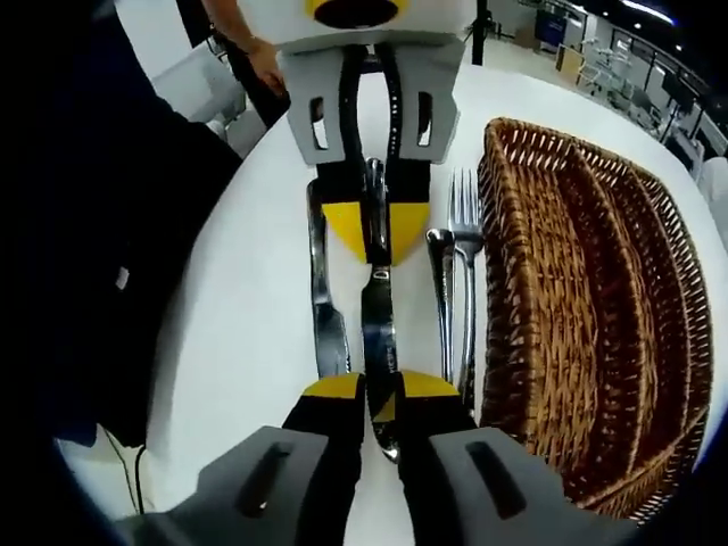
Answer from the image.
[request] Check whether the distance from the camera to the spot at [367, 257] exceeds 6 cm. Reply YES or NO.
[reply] YES
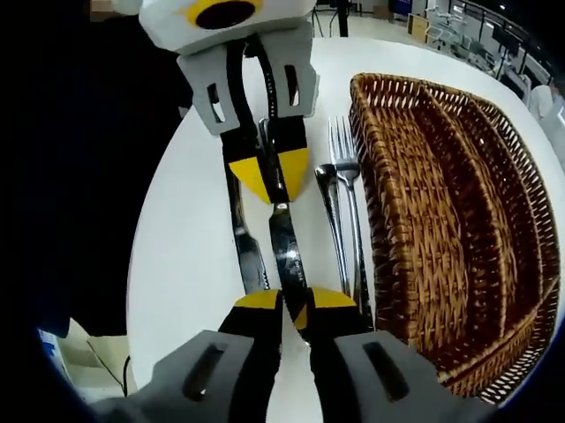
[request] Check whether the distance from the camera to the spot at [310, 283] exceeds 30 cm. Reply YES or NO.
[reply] NO
